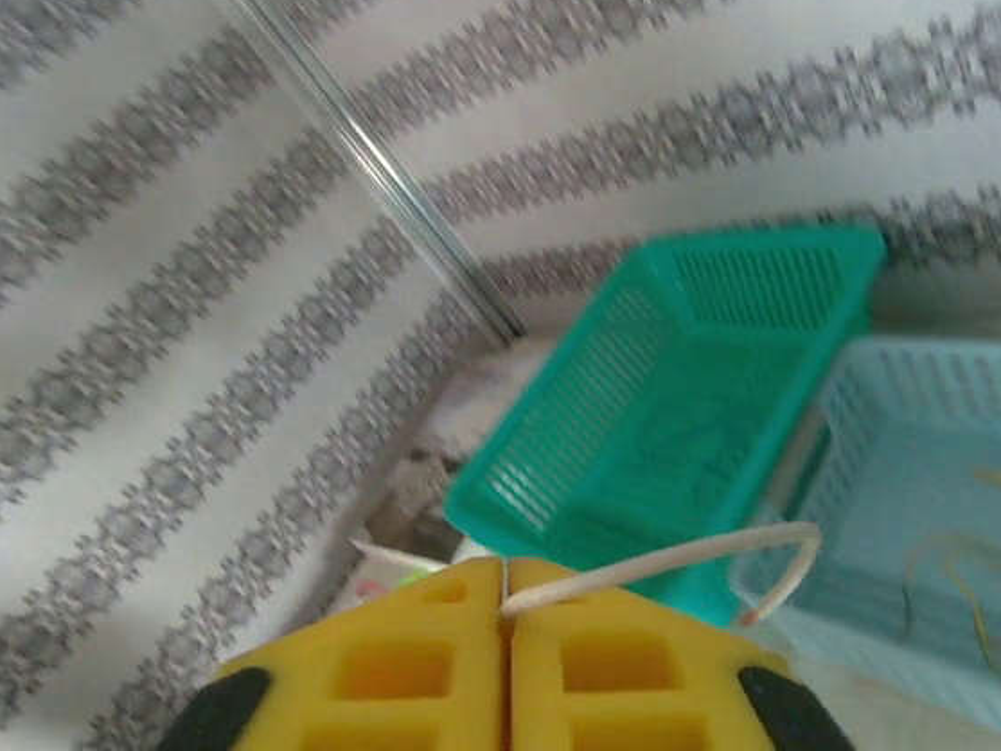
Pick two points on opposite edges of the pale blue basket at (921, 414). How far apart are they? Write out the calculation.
Real span ≈ 21.4 cm
Opposite edges: (922, 697), (937, 342)
Span in pixels = sqrt((937 - 922)^2 + (697 - 342)^2) = 355 px
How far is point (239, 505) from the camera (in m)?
0.773
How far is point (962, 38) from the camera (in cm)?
44.3
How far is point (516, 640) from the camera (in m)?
0.070
